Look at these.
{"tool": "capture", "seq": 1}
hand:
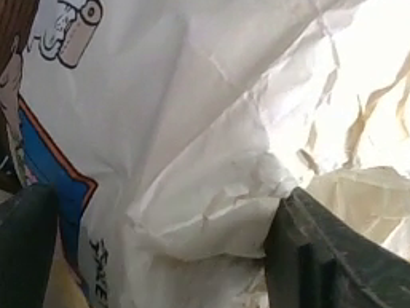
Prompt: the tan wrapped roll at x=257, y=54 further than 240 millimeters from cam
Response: No.

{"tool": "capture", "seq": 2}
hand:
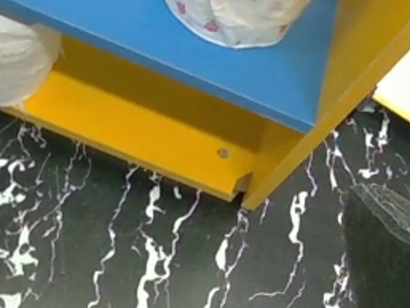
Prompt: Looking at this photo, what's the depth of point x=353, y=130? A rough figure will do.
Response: It's 628 millimeters away.

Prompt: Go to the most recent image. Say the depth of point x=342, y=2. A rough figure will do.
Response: It's about 484 millimeters away.

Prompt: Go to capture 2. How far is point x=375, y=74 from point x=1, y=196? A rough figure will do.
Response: I'd say 296 millimeters.

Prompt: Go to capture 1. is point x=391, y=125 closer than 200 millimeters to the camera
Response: Yes.

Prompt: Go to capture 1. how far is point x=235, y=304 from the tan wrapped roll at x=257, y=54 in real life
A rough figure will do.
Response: I get 53 millimeters.

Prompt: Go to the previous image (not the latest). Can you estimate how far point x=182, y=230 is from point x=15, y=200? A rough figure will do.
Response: It comes to 35 millimeters.

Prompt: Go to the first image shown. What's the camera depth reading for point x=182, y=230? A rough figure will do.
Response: 118 millimeters.

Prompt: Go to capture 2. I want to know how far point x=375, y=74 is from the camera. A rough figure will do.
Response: It's about 371 millimeters away.

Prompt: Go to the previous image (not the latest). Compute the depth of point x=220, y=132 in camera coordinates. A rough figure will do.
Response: I'd say 113 millimeters.

